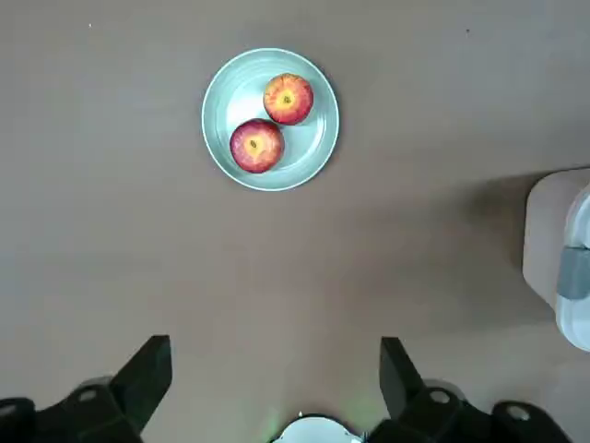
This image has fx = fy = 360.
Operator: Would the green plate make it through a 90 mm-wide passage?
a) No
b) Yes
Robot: a)
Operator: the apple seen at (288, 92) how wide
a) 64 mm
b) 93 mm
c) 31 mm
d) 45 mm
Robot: a)
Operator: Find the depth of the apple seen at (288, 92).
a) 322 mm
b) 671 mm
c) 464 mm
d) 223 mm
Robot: c)
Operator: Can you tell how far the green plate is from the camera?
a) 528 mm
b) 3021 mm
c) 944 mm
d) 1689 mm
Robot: a)
